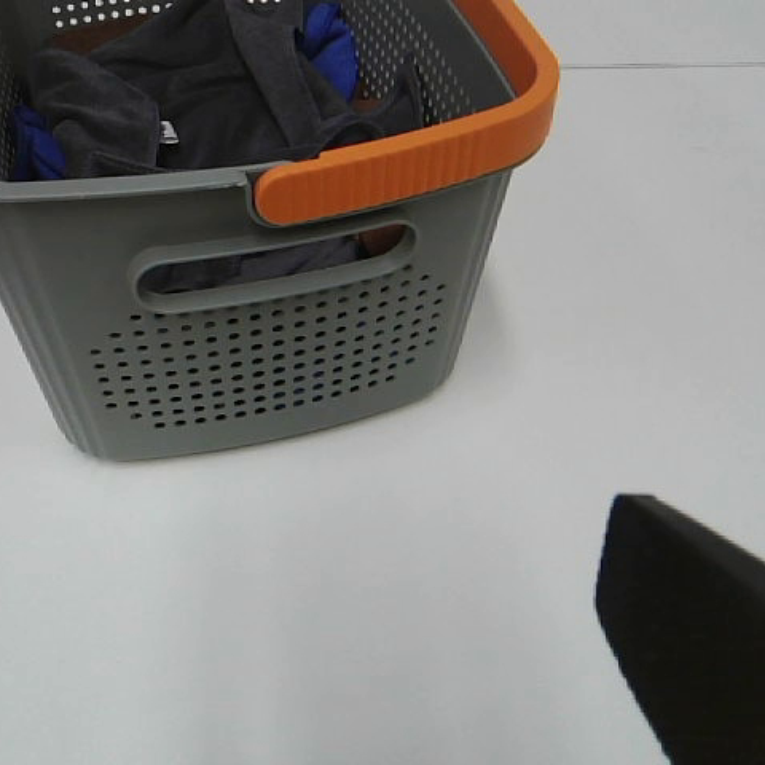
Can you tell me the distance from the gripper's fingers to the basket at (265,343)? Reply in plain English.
Distance from the claw tips to the basket at (265,343) is estimated at 9.5 inches.
